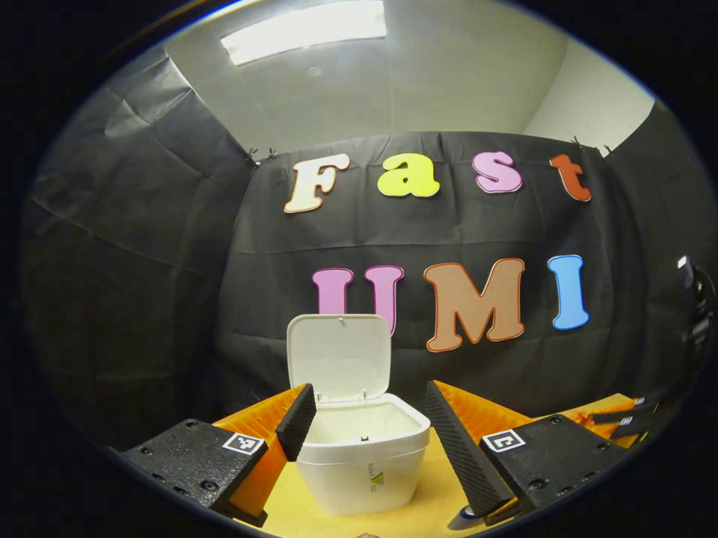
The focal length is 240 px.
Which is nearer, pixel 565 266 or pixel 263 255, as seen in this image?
pixel 565 266

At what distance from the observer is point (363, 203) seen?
32.03 inches

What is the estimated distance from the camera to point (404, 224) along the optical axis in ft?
2.464

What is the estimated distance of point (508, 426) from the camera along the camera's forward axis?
0.067 metres

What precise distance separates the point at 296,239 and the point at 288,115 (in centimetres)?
166.5

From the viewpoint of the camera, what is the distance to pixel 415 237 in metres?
0.729

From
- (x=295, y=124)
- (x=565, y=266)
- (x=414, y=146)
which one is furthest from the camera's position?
(x=295, y=124)

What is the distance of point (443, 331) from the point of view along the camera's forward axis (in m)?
0.645

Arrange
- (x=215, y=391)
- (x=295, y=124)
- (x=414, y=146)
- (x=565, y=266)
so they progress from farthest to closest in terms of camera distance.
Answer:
(x=295, y=124), (x=414, y=146), (x=215, y=391), (x=565, y=266)

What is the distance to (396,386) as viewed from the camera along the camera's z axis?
0.652m

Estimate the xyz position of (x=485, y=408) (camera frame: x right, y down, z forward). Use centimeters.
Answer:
(6.4, 8.2, 8.9)

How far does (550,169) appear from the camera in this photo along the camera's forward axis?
0.604 meters

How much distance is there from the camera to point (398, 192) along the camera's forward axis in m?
0.786

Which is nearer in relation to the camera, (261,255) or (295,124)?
(261,255)

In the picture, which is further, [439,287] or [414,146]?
[414,146]

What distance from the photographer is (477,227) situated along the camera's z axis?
673mm

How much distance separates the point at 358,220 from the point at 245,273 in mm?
482

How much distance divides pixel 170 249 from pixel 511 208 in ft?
3.547

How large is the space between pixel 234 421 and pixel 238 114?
244.4 centimetres

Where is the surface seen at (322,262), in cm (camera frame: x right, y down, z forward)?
(-12.4, -2.4, 79.7)

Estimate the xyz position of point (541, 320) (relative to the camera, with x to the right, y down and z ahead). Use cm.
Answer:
(56.4, 18.0, 55.6)

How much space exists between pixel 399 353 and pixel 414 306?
0.555 feet

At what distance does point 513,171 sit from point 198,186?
112.0 centimetres
